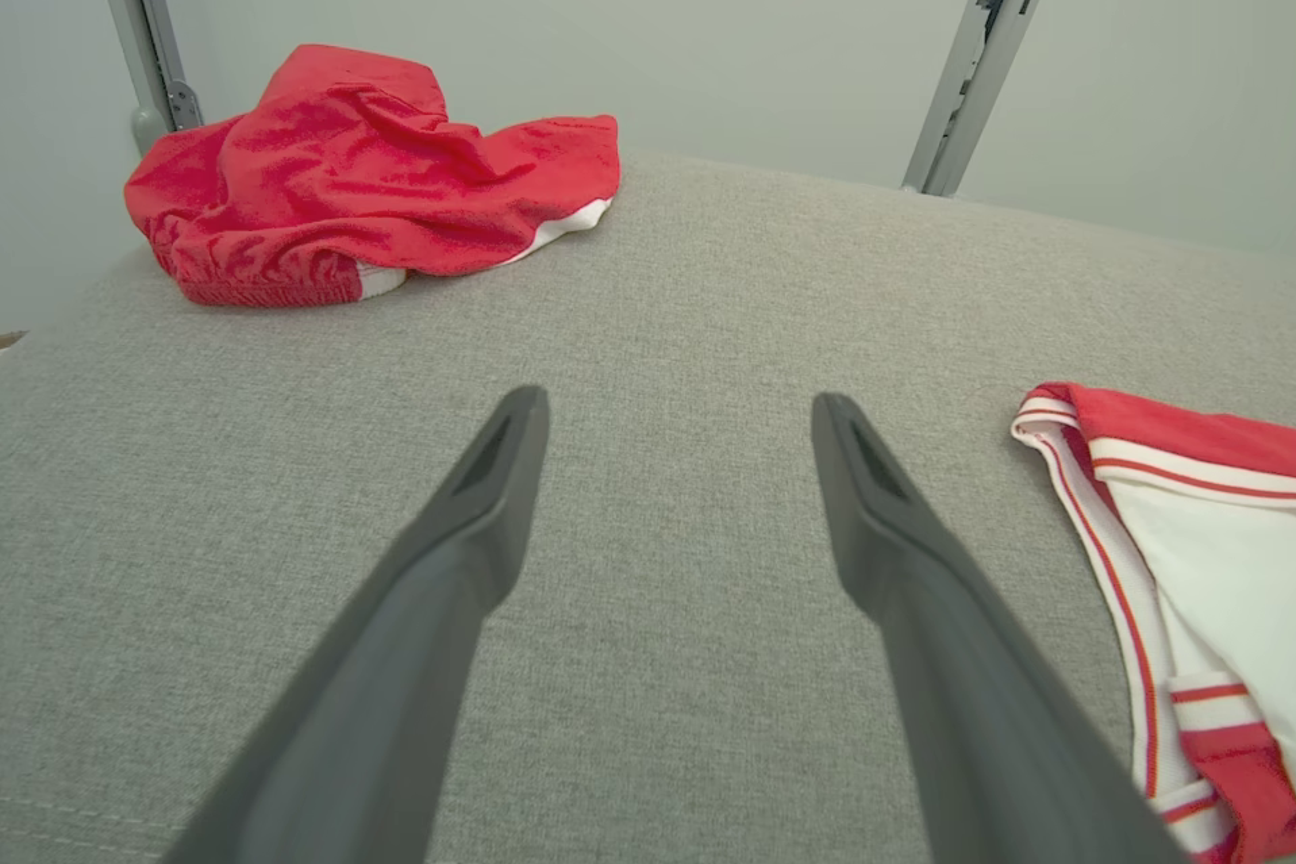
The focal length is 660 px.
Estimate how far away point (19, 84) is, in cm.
57.2
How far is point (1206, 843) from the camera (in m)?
0.186
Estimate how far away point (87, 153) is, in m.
0.662
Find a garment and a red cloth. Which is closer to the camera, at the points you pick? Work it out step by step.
Garment: pixel (1283, 563), depth ≈ 23.4 cm
Red cloth: pixel (362, 177), depth ≈ 34.1 cm
Compare the depths: 23.4 < 34.1
Closer to the camera: garment
